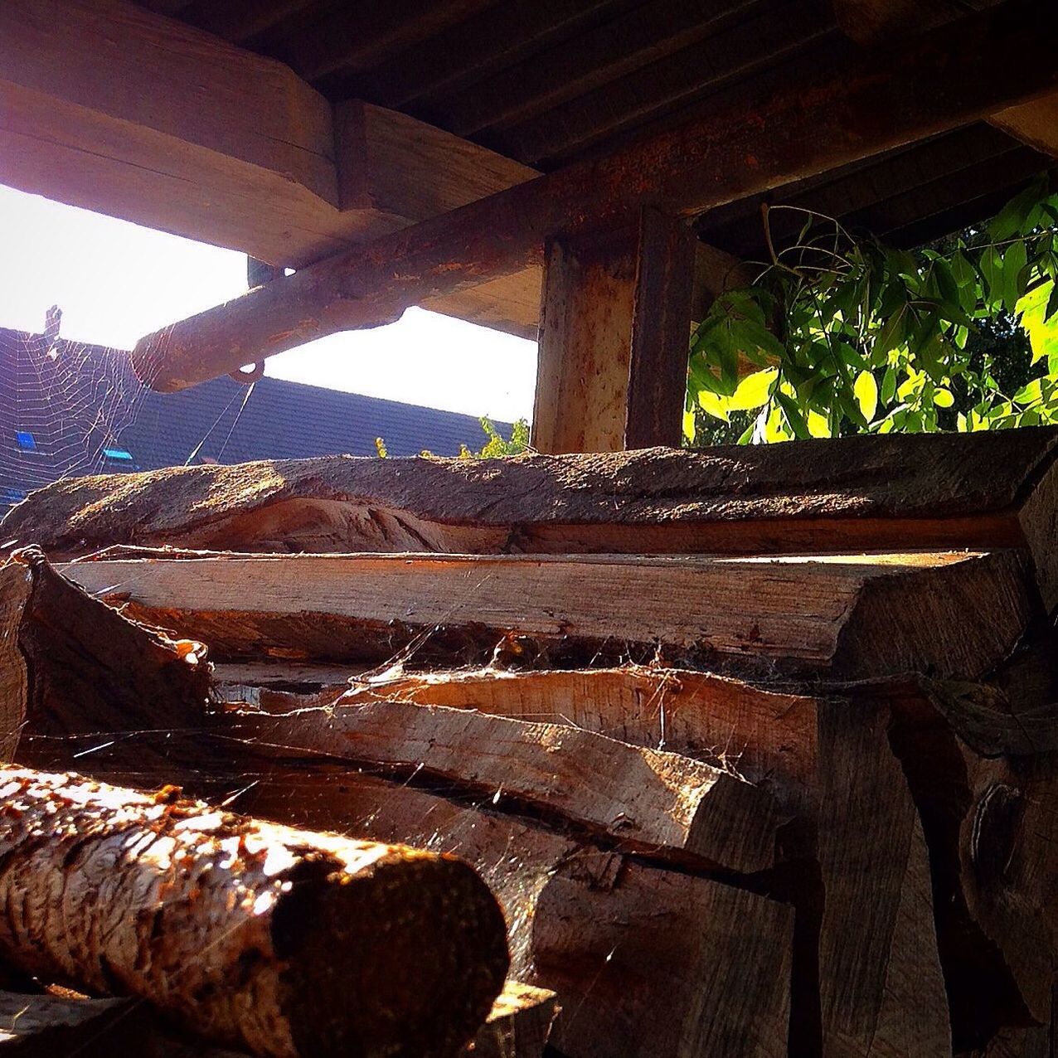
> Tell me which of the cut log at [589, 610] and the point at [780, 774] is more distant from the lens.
The cut log at [589, 610].
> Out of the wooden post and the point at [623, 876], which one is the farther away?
The wooden post.
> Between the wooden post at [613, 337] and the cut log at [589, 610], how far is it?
Roughly 47.6cm.
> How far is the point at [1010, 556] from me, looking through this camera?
Roughly 69.3cm.
